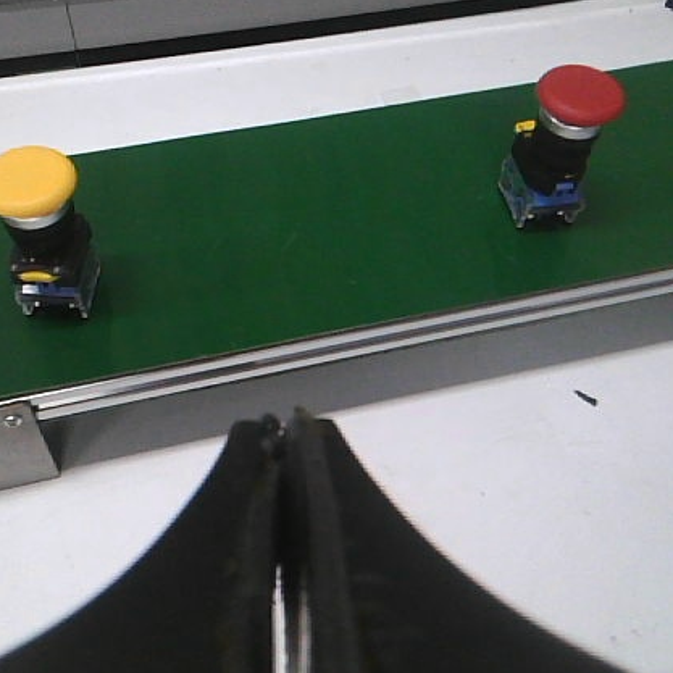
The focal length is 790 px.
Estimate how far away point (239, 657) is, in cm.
6.4
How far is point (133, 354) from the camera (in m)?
0.349
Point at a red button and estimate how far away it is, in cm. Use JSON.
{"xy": [580, 96], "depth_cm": 34.4}
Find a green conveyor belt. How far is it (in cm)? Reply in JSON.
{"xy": [283, 233], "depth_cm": 39.6}
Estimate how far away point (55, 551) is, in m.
0.365
